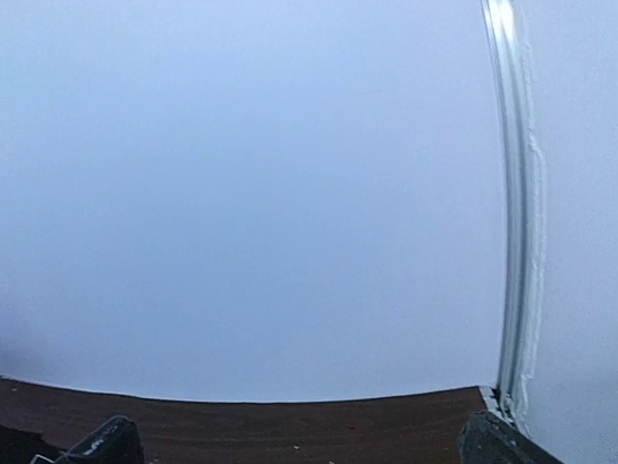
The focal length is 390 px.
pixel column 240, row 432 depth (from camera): 49.4 centimetres.
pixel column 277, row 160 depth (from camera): 46.9 centimetres.
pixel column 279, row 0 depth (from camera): 41.5 centimetres.
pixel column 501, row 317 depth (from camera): 48.5 centimetres.
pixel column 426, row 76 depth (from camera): 41.8 centimetres.
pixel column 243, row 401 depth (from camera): 57.0 centimetres.
